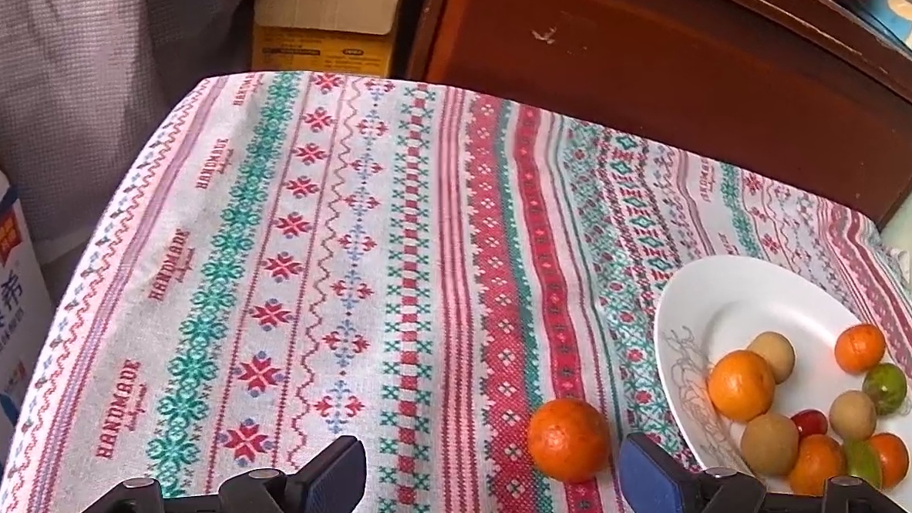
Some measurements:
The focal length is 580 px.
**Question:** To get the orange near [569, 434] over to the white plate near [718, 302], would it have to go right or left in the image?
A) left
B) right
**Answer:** B)

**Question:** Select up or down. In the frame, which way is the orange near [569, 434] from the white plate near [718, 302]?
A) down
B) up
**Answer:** A)

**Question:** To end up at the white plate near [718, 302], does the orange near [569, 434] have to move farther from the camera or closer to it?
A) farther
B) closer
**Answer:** A)

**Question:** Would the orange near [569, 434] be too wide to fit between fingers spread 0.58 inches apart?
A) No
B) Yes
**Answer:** B)

